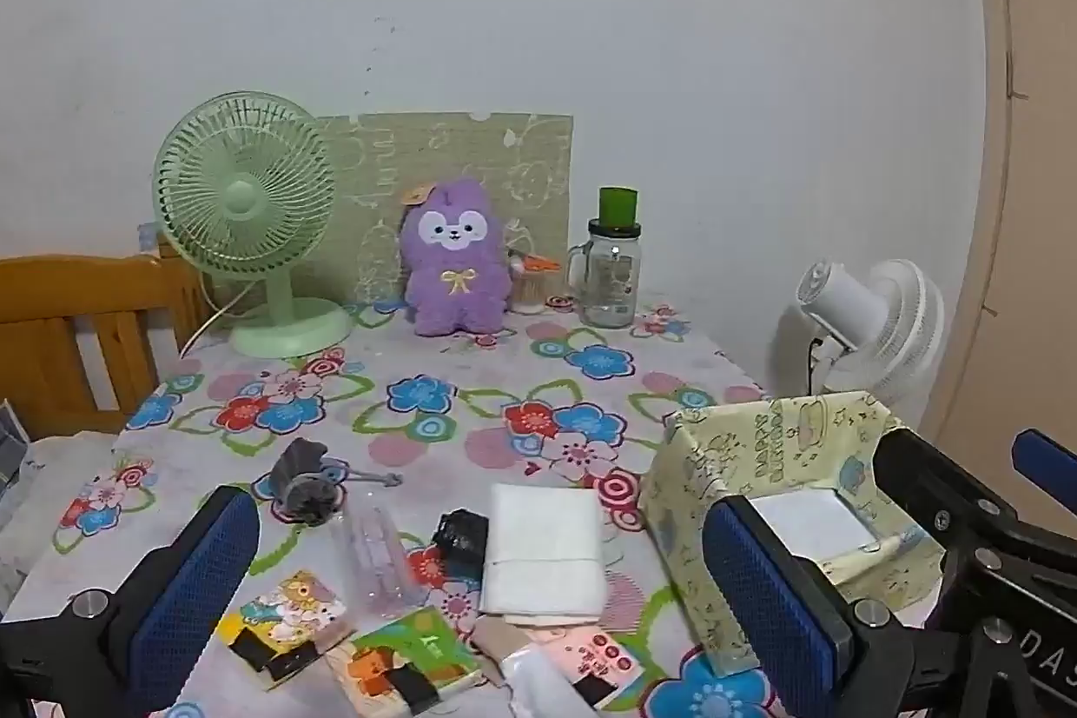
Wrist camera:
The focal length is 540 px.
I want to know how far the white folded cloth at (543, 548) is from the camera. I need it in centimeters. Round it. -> 30 cm
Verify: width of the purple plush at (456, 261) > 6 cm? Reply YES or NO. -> YES
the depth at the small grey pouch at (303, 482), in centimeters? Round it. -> 37 cm
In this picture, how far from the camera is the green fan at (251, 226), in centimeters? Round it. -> 53 cm
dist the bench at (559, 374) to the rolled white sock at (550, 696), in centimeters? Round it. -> 40 cm
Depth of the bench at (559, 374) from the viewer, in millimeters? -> 601 mm
